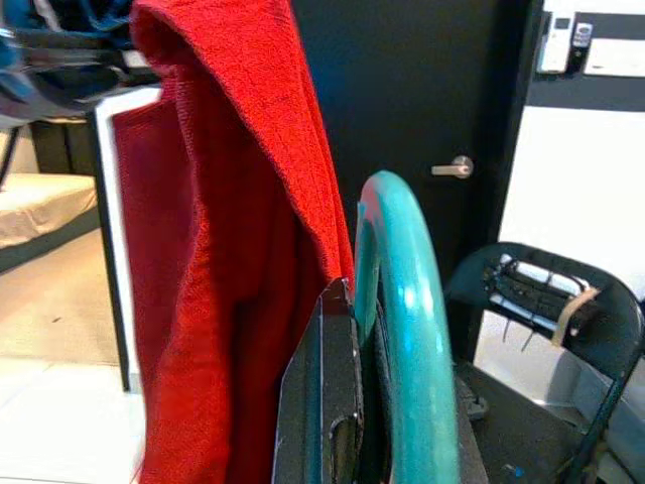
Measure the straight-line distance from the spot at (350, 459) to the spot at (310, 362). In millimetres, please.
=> 17 millimetres
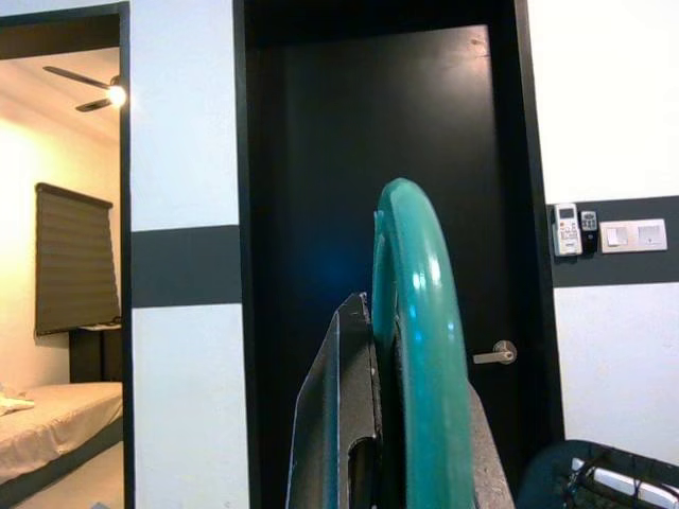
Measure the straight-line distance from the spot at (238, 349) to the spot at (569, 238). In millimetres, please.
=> 906 millimetres
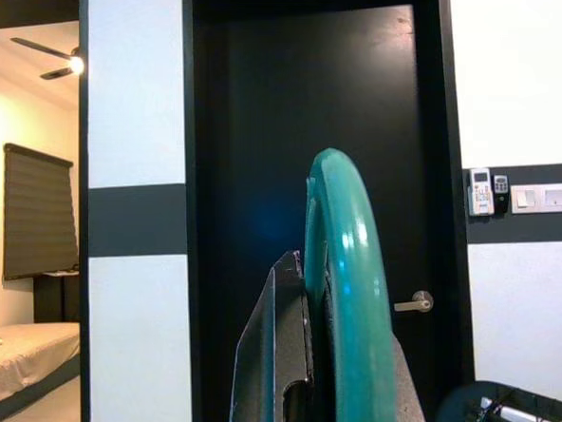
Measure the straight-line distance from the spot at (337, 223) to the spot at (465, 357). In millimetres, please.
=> 1191 millimetres
